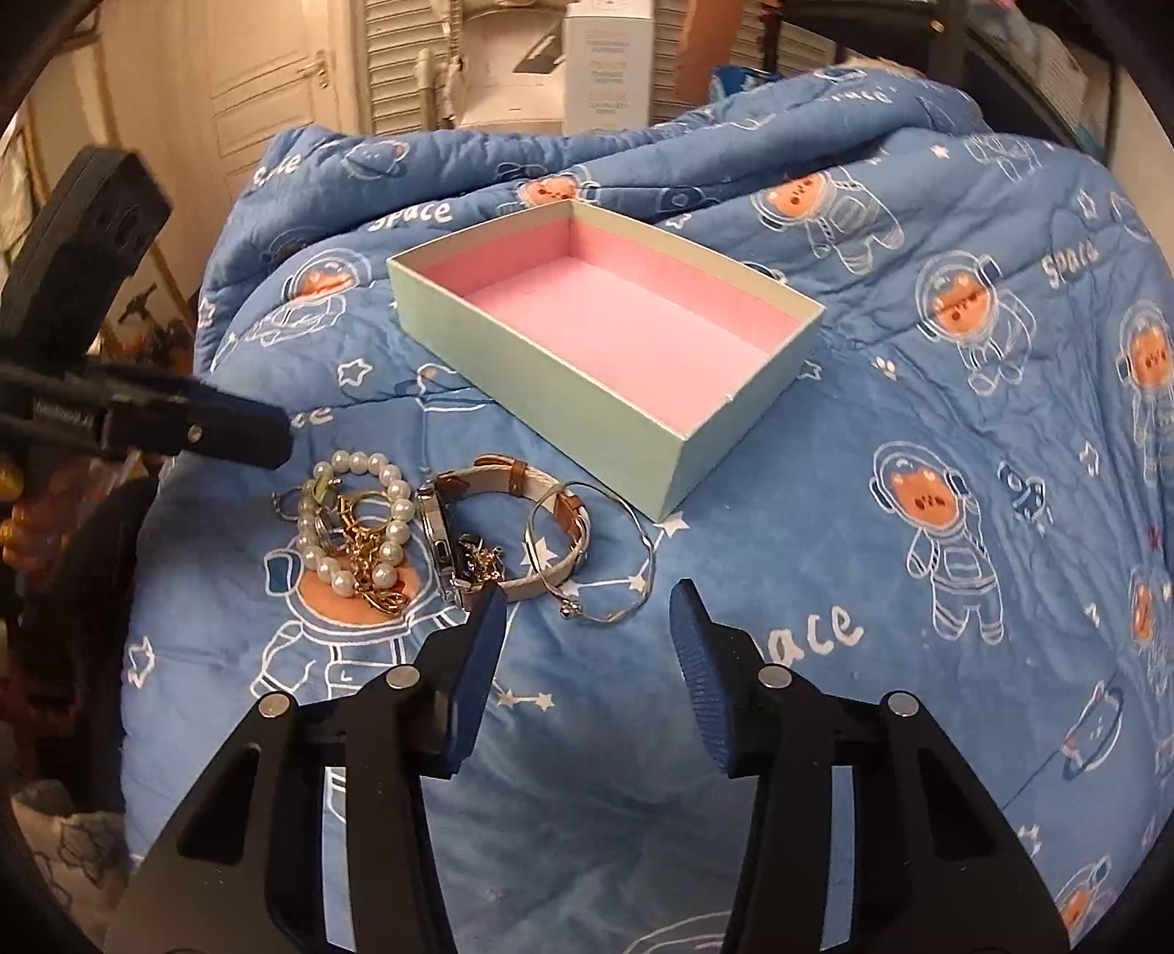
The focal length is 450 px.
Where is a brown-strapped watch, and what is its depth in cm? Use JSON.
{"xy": [467, 561], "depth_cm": 15.6}
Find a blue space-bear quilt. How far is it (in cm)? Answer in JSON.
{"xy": [943, 514], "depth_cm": 18.0}
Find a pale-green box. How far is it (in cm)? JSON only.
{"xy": [642, 459], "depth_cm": 16.1}
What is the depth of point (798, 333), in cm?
19.0
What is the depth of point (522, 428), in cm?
20.8
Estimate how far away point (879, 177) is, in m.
0.215
